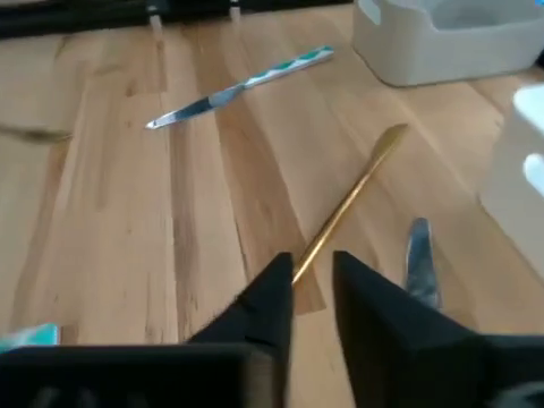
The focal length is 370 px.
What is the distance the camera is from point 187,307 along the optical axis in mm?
227

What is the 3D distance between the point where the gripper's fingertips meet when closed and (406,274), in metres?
0.15

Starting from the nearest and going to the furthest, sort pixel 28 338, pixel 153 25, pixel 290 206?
pixel 28 338 → pixel 290 206 → pixel 153 25

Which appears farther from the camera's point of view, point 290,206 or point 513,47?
point 513,47

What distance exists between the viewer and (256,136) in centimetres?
33.7

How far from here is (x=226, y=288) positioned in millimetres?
235

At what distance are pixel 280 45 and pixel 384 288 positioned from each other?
17.09 inches

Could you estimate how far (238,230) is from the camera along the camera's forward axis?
0.27m

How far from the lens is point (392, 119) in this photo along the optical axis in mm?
349

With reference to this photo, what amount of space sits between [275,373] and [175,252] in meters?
0.21

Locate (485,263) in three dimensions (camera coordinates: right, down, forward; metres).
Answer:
(0.142, 0.040, 0.241)

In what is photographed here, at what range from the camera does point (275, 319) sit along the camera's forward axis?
66 millimetres

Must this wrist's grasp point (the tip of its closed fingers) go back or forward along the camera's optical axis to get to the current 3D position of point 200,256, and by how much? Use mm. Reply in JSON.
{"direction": "forward", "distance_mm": 142}

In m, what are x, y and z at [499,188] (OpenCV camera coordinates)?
(0.155, -0.010, 0.248)

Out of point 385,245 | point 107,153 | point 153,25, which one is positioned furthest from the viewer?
point 153,25

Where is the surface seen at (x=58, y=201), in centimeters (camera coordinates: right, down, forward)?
(-16.7, -0.2, 28.9)

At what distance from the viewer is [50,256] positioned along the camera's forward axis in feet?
0.83

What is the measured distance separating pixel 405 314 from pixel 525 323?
19.8 cm

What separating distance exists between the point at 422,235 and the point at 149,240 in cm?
19.3

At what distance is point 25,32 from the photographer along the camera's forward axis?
48.9 centimetres

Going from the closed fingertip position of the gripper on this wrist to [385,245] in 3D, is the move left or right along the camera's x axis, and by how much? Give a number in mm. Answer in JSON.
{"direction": "right", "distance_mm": 66}

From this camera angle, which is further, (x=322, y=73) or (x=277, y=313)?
(x=322, y=73)

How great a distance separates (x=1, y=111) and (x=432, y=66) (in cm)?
43.5

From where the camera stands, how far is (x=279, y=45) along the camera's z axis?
17.96 inches

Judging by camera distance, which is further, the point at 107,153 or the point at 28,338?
the point at 107,153

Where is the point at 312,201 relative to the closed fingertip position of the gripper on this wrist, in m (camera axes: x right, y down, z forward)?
(0.018, -0.021, 0.174)

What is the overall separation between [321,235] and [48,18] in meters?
0.48
